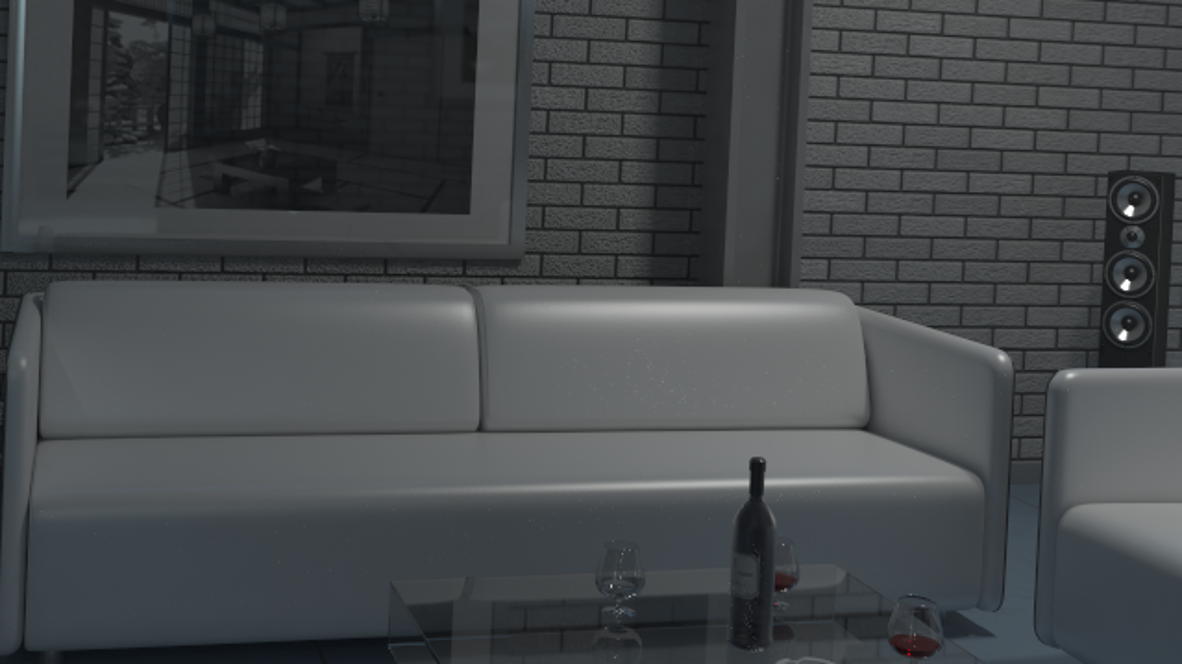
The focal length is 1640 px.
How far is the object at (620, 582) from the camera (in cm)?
290.2
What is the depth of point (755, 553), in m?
2.724
